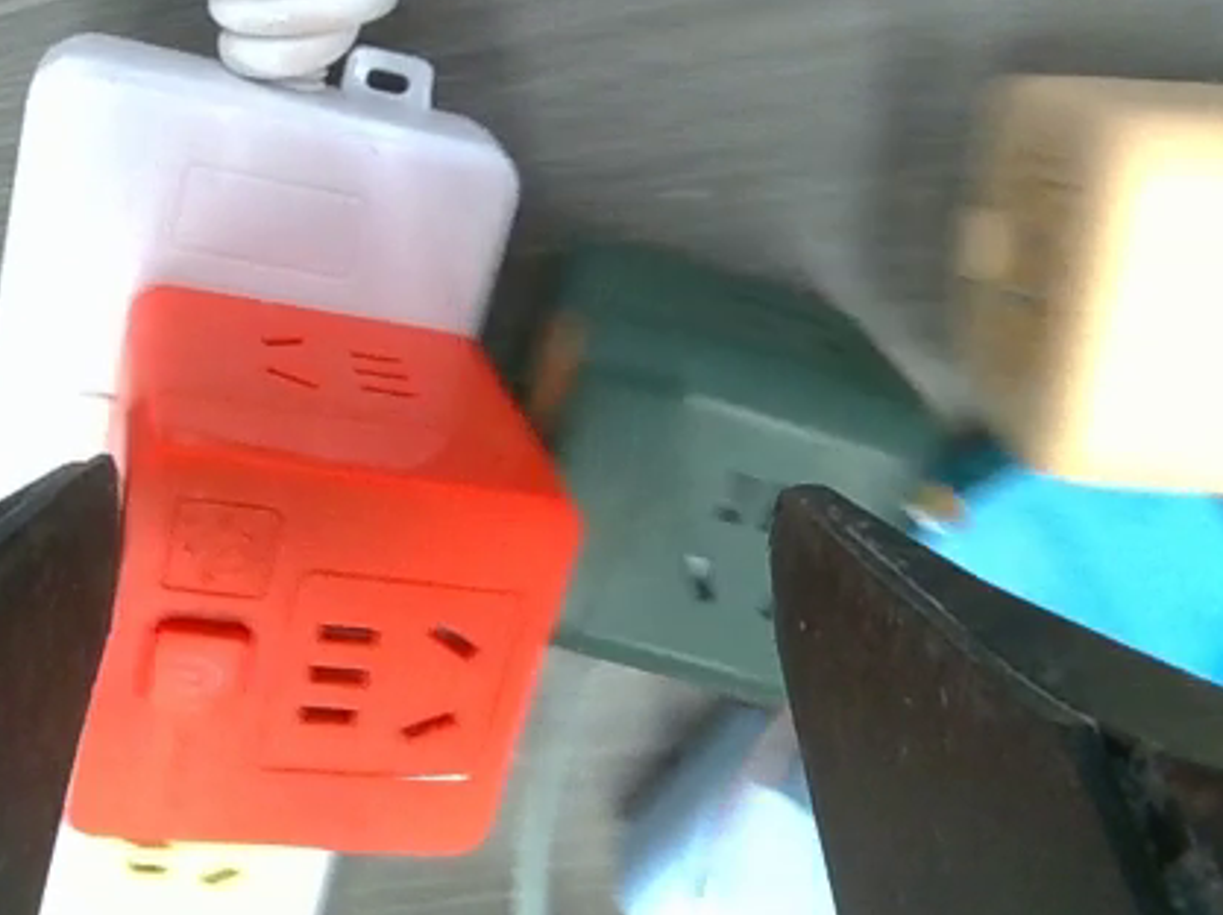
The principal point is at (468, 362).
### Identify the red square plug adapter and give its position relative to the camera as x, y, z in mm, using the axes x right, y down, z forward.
[-14, 20, 155]

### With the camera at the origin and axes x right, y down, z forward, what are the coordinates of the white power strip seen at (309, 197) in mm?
[-24, -25, 190]

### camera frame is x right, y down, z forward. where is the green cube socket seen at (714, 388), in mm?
[37, 4, 188]

